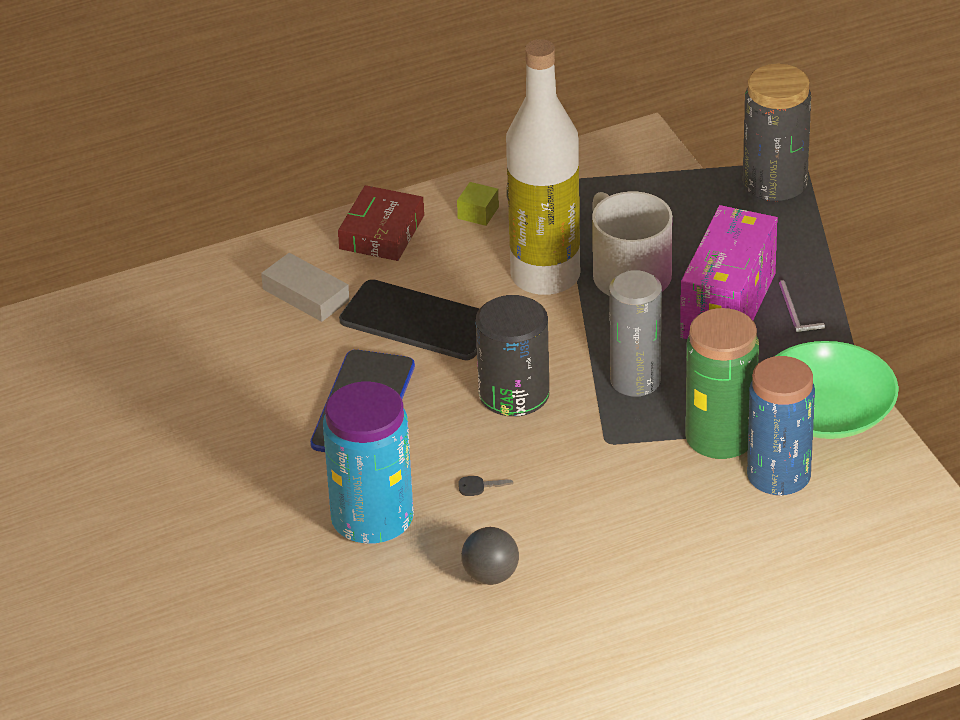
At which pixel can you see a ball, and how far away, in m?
(490, 555), 3.206 m

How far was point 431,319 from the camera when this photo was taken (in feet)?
11.594

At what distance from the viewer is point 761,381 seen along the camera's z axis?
3246 mm

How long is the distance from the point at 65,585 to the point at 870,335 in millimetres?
1729

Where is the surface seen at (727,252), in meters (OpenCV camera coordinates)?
(0.261, -0.113, 3.488)

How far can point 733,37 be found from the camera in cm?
522.0

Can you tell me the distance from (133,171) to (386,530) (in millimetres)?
1845

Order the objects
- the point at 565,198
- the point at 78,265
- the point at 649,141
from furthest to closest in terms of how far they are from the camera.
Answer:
the point at 78,265
the point at 649,141
the point at 565,198

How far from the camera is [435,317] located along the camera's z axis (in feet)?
11.601

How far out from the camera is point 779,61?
5169 mm

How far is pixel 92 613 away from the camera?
10.606ft

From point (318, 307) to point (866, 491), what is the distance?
2.065ft

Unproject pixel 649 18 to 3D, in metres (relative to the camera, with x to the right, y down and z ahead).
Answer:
(0.270, -0.544, 5.265)

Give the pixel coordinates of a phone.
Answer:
(413, 319)

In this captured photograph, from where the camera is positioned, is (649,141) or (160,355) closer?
(160,355)

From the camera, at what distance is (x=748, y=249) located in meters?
3.491

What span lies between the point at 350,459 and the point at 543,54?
1.595ft

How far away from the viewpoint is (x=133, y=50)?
206.50 inches

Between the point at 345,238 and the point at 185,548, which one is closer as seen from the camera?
the point at 185,548
